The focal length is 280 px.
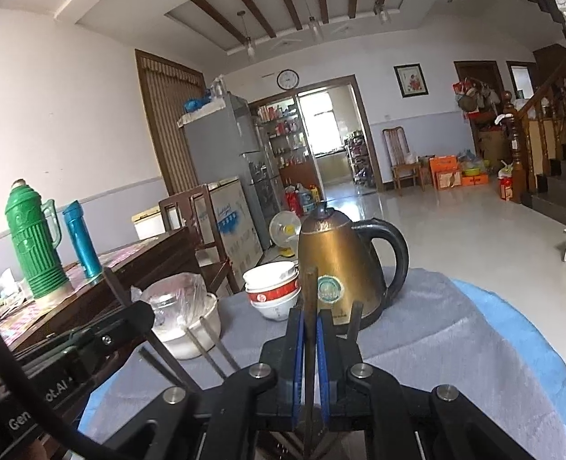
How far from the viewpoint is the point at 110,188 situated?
182.6 centimetres

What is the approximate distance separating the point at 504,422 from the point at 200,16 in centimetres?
353.2

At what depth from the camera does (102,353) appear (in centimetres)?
10.2

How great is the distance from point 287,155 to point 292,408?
4.826 metres

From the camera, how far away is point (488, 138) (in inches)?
134.78

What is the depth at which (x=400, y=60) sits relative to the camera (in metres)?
3.688

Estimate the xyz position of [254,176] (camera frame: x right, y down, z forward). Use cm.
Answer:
(-32.9, -60.5, 307.7)

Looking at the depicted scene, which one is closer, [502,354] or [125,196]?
[502,354]

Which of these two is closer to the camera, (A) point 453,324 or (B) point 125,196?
(A) point 453,324

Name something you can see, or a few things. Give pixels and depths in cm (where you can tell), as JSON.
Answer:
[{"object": "blue flask", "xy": [81, 237], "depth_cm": 65.9}, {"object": "green thermos", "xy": [33, 237]}]

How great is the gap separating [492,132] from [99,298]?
5.009 metres

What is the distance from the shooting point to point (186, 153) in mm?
2944

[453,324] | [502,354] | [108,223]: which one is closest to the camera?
[502,354]

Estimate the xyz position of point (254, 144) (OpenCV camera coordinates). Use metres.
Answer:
(-0.369, -1.056, 3.334)

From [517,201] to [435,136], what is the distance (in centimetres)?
211.1

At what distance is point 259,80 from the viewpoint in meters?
4.283

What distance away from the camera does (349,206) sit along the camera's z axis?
157.09 inches

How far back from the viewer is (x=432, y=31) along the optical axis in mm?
3333
